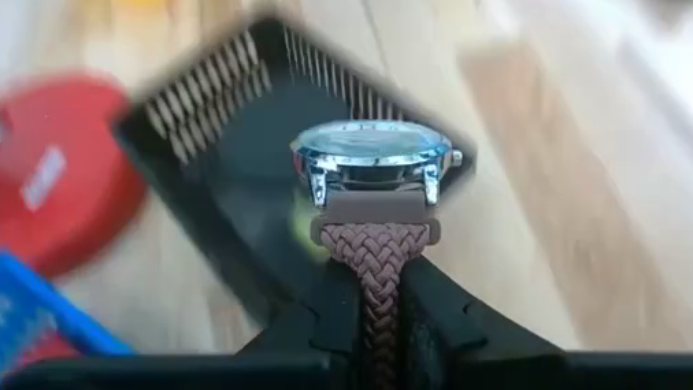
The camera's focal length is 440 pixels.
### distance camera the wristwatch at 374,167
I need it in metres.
0.091 metres.

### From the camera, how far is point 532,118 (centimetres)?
25.1 centimetres, roughly.

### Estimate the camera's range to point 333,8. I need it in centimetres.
About 31.6 centimetres from the camera.

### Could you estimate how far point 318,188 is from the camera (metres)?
That's 0.094 metres.

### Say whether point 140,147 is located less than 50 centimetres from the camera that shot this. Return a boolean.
true

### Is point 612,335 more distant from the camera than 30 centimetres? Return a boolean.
false

